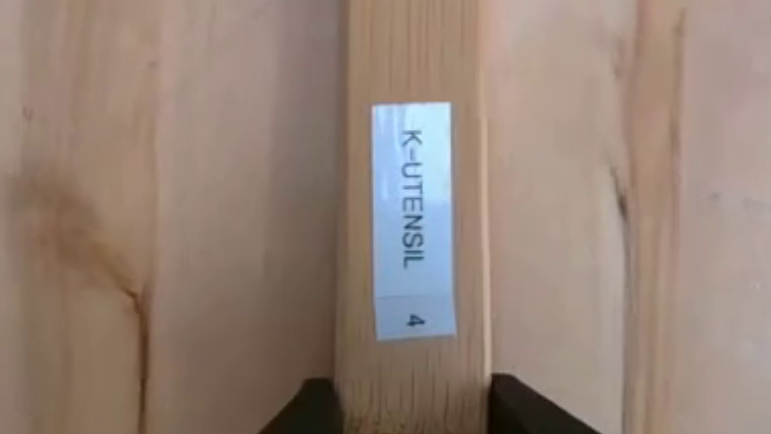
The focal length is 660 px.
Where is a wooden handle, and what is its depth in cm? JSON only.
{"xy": [413, 296], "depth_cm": 9.0}
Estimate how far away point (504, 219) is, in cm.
10.8
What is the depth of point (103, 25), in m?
0.11
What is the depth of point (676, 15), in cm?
10.6
